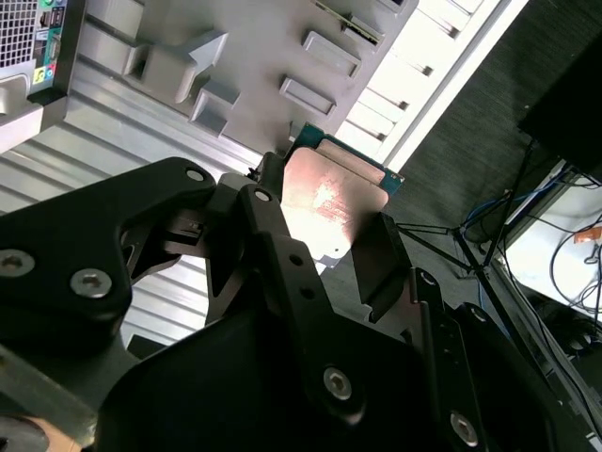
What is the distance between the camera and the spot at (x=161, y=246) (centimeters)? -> About 10.3 cm.
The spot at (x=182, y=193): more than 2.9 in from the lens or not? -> Yes.
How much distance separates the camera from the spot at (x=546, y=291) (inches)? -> 57.3 in, roughly.
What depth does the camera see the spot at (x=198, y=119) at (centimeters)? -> 36.5 cm from the camera.
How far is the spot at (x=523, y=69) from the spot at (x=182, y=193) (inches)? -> Looks like 52.2 in.
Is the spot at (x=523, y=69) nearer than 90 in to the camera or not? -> Yes.
